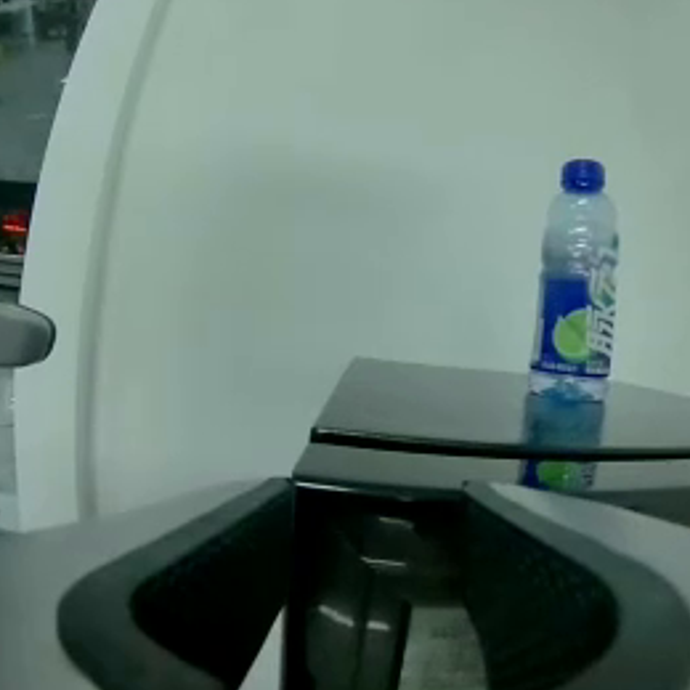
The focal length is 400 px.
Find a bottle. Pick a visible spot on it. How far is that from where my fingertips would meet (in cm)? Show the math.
Where the fingertips would meet: at (359, 480), depth ≈ 10.7 cm
Bottle: at (582, 245), depth ≈ 31.3 cm
Ahead = object depth - fingertip depth = 31.3 - 10.7 = 20.6 cm
Right of the fingertips ≈ 17.2 cm
Down from the fingertips ≈ -9.2 cm
Distance = √(ahead² + right² + down²) = √(20.6² + 17.2² + (-9.2)²) = 28.4 cm
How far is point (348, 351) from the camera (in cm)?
52.6
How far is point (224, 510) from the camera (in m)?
0.09
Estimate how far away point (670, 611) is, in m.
0.04
